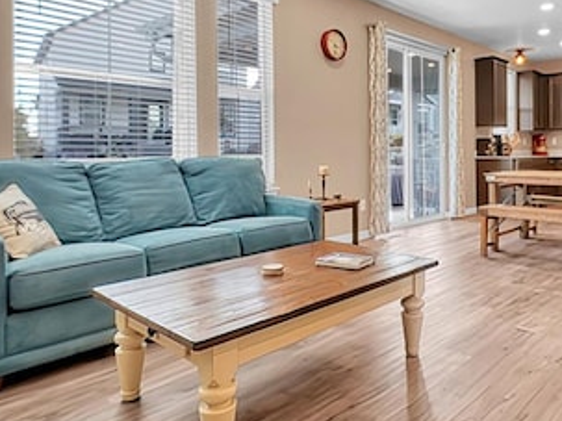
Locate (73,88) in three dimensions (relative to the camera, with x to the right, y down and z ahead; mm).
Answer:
(-1339, -848, 3358)

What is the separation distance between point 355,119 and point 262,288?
3.35 metres

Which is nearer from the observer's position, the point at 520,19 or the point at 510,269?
the point at 510,269

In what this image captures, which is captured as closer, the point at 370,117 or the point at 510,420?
the point at 510,420

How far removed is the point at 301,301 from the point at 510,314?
1.69 metres

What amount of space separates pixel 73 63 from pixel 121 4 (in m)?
0.57

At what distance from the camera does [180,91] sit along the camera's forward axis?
150 inches

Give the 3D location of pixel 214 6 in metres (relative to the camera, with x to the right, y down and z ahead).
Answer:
(-0.53, -1.70, 3.84)

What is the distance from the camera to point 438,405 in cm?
194

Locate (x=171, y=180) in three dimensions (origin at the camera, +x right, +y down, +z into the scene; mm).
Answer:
(-723, -239, 3497)

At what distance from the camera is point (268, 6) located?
4.20 metres

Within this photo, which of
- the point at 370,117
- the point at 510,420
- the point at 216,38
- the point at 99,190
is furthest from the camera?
the point at 370,117

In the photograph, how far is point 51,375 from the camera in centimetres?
255

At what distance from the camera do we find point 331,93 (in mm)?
4758

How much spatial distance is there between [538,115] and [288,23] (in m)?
5.79

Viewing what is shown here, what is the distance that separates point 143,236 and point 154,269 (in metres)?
0.36

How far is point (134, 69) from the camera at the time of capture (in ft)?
11.8

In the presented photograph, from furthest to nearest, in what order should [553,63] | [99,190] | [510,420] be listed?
1. [553,63]
2. [99,190]
3. [510,420]

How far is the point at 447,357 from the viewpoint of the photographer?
2356 mm

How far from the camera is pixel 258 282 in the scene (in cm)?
215

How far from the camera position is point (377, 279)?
81.4 inches

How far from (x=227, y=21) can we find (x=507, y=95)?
5.43 meters

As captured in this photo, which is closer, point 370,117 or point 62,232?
point 62,232
